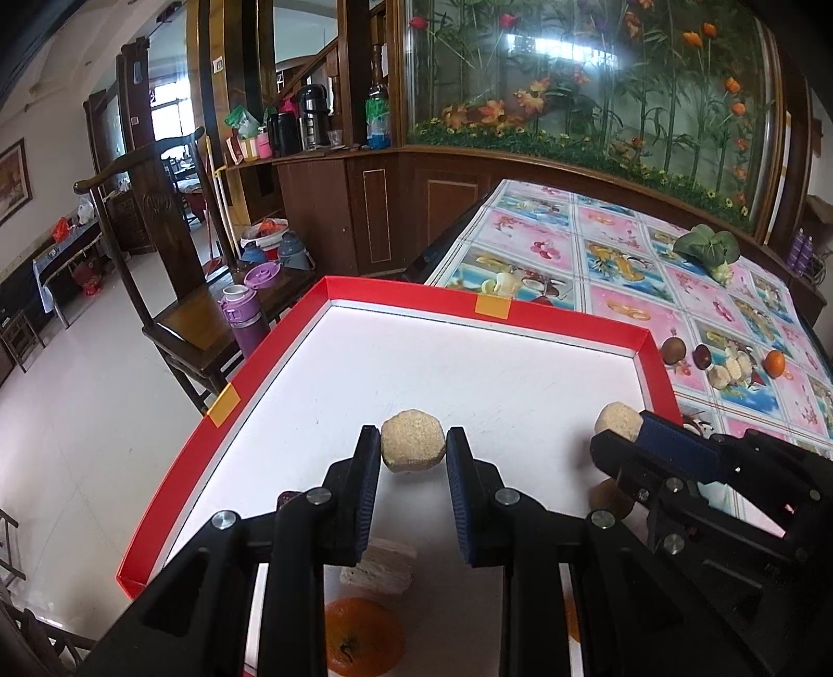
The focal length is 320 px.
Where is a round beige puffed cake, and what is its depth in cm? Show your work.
Location: (412, 436)
Opposite edges: (381, 442), (444, 437)
Size in pixels = sqrt((444 - 381)**2 + (442 - 437)**2) = 63 px
Actual size ~ 2.3 cm
Depth = focal length * actual size / size in pixels = 320 * 2.3 / 63 = 11.7 cm
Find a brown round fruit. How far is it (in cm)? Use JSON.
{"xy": [672, 351], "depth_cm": 21.4}
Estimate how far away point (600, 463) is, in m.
0.113
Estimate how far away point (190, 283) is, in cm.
80.0
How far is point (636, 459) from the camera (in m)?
0.094
